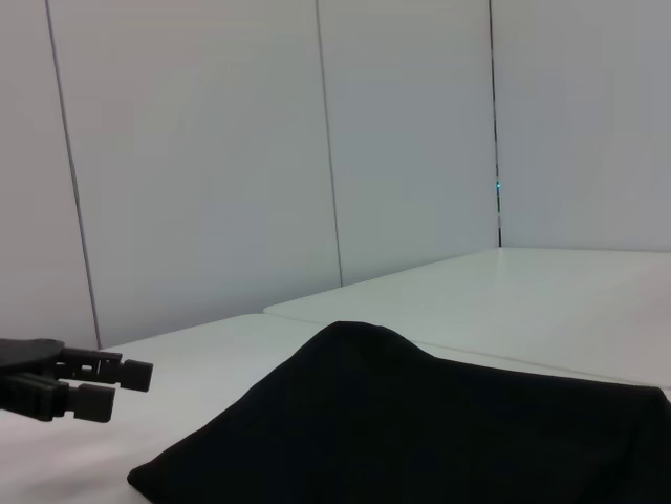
- nearer the camera? the spot at pixel [101, 290] or the spot at pixel [590, 417]
= spot at pixel [590, 417]
- nearer the camera? the spot at pixel [418, 481] or the spot at pixel [348, 141]
= spot at pixel [418, 481]
- nearer the camera? the spot at pixel [264, 194] or the spot at pixel [247, 363]
= spot at pixel [247, 363]
- Let me check the distance from the spot at pixel [264, 194] to the spot at pixel [247, 363]. Use mm. No need to be exact. Just the number.
= 342
- What's the length of the vector from the spot at pixel [348, 141] to the spot at pixel [418, 481]? Use mm. No need to be exact. Just the number.
= 703
- From the camera, how far is the spot at pixel [515, 258]? Use mm. No need to be exact. Just the number.
= 1104
- Quick check: how far is the spot at pixel [590, 417] from the spot at pixel [101, 290]? Use mm. No need to be exact. Just the number.
= 601
